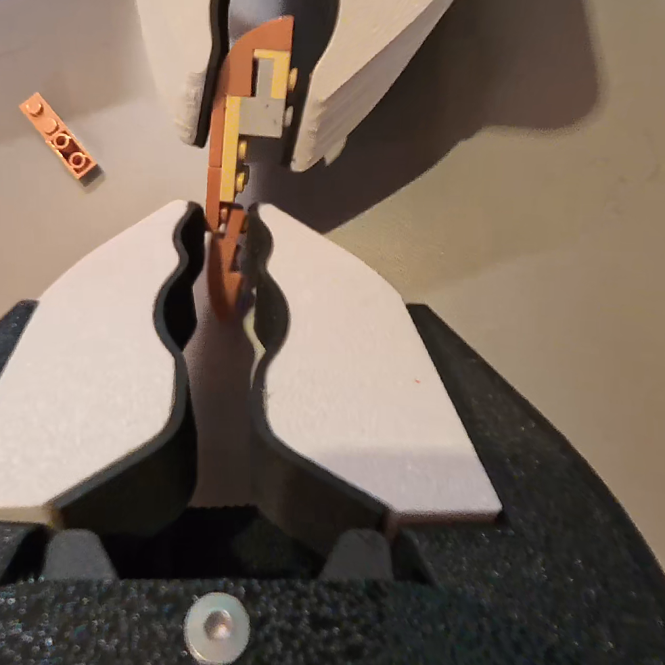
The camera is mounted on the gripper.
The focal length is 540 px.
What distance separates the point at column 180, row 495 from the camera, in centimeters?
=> 7.6 centimeters.
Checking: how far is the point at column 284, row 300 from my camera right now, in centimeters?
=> 9.4 centimeters.
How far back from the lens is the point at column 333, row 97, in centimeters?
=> 11.0 centimeters.
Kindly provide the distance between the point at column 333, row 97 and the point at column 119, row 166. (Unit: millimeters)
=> 82 millimeters.
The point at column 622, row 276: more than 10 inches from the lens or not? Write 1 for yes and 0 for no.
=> 0
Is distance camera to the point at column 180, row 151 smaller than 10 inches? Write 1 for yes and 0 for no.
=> 1
